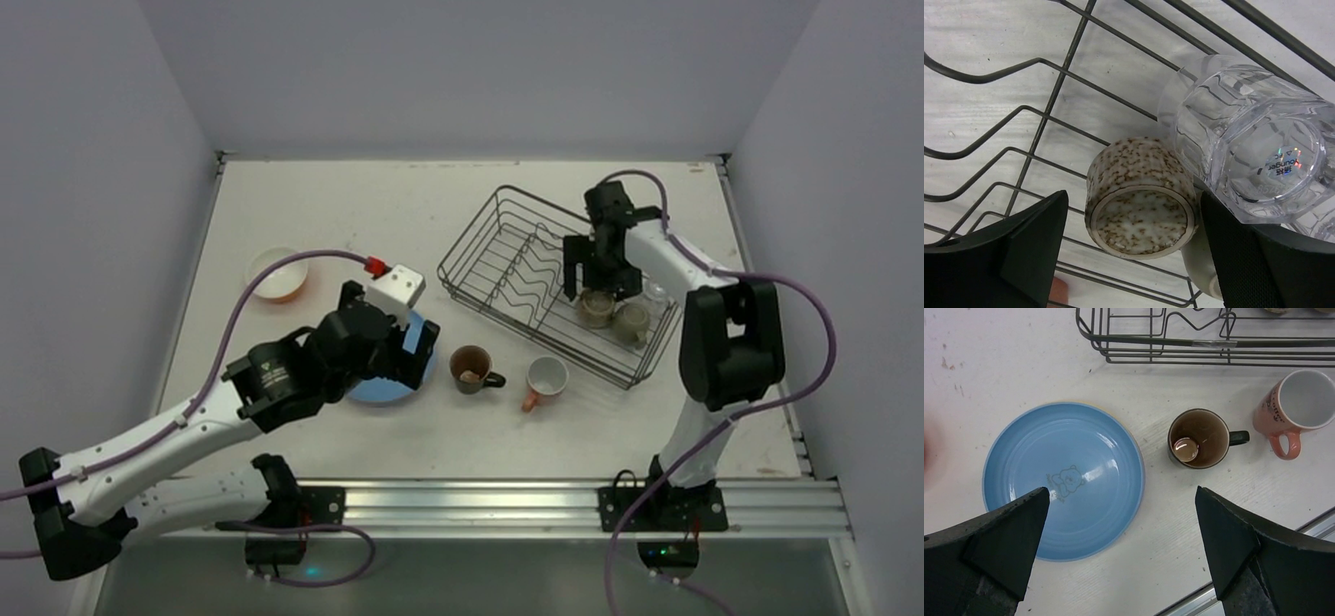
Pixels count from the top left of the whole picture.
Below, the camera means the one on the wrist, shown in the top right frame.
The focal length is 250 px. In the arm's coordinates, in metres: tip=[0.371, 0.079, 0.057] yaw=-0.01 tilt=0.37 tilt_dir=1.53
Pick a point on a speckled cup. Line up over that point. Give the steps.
Speckled cup: pixel (1139, 205)
Going straight down, the gripper lands at: (1131, 188)
Error right in the image ~ 0.004 m
Error up in the image ~ 0.002 m
Image right, in the arm's axes = (cos(yaw), sin(yaw)) = (cos(-0.01), sin(-0.01)) = (1.000, -0.010)
Image up, in the arm's axes = (-sin(yaw), cos(yaw)) = (0.010, 1.000)
Move = error right * image right + error up * image up = 0.004 * (1.000, -0.010) + 0.002 * (0.010, 1.000) = (0.004, 0.002) m
Goal = tip + move = (0.371, 0.079) + (0.004, 0.002) = (0.375, 0.081) m
Length of the move = sqrt(0.004**2 + 0.002**2) = 0.004 m
Lined up to begin with (within 0.02 m)? 0.004 < 0.02, so yes
